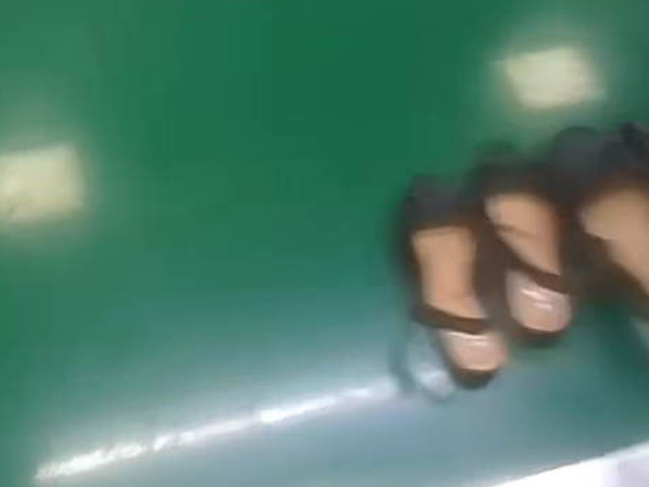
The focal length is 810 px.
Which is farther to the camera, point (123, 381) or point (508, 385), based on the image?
point (123, 381)

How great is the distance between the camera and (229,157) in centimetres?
137.3

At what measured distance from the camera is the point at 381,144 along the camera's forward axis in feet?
4.138

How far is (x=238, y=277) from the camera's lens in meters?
1.378

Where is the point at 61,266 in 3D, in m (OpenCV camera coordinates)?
(-0.460, 0.041, 1.387)

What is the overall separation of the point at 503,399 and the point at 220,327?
0.524m

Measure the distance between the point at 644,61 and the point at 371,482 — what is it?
2.982 feet

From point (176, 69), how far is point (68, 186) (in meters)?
0.270

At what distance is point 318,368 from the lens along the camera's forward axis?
4.295ft

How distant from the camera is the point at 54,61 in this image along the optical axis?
134.7 centimetres

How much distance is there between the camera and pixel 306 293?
4.369 feet

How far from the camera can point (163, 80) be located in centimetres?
136.1

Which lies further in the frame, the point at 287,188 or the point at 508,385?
the point at 287,188

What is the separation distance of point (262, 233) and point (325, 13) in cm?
34.9

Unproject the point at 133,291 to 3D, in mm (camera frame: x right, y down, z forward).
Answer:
(-336, 85, 1397)

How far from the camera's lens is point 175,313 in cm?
138.8

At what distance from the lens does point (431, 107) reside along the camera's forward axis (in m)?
1.213

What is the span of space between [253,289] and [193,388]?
0.199 m

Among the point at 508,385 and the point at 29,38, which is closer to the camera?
the point at 508,385

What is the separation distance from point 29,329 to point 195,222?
345mm

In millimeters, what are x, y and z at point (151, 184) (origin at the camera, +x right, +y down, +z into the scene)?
(-300, -97, 1397)
